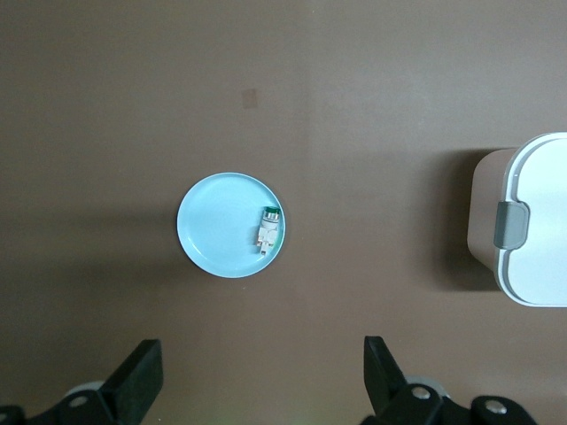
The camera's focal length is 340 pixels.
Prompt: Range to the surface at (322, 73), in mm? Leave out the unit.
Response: 557

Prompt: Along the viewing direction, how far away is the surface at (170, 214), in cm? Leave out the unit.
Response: 59.9

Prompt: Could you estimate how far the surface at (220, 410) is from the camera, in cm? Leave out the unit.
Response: 67.5

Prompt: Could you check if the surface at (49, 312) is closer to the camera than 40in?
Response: Yes

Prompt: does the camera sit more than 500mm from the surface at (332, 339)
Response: Yes

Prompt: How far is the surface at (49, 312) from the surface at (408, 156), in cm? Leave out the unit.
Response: 71.0

